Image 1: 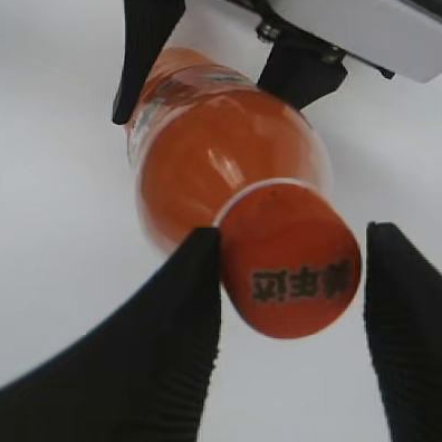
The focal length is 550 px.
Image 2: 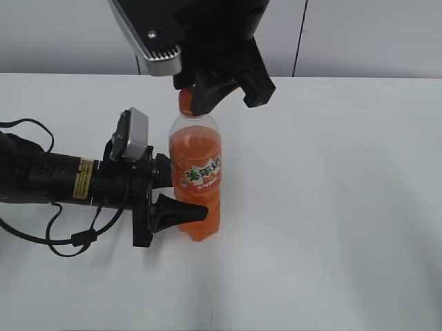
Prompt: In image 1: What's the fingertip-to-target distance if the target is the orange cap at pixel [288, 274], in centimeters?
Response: 1.2 centimeters

